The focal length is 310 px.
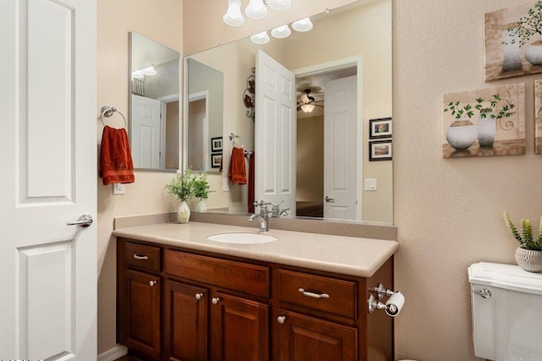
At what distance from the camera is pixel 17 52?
4.53ft

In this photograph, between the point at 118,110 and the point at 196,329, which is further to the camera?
the point at 118,110

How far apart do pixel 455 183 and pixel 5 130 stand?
6.70 feet

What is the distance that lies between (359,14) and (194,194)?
1585 millimetres

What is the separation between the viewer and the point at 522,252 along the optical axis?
3.98 ft

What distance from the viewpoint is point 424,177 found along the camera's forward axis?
151cm

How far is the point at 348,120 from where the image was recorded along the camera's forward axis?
5.64 ft

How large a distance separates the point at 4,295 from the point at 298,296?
1278mm

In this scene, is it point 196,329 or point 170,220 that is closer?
point 196,329

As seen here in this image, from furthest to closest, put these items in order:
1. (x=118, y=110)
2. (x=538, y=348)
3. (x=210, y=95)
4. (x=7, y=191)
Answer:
(x=210, y=95)
(x=118, y=110)
(x=7, y=191)
(x=538, y=348)

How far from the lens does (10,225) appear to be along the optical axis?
1.35 metres

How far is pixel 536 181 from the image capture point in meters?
1.28

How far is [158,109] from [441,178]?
1887 mm

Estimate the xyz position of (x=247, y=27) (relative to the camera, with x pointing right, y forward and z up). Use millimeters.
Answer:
(-164, 2145, 1068)

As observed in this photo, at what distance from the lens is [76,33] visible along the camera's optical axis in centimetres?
159

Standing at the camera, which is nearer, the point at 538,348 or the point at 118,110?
the point at 538,348

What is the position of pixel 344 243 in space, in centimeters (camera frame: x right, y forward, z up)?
(37, 152, -32)

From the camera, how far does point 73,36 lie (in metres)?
1.57

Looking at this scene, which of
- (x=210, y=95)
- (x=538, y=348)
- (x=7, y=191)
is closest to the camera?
(x=538, y=348)

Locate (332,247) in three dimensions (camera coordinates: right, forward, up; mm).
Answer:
(291, 1439, -317)

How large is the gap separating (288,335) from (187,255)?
66cm

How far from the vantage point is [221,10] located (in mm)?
2255

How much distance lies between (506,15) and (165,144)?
82.4 inches
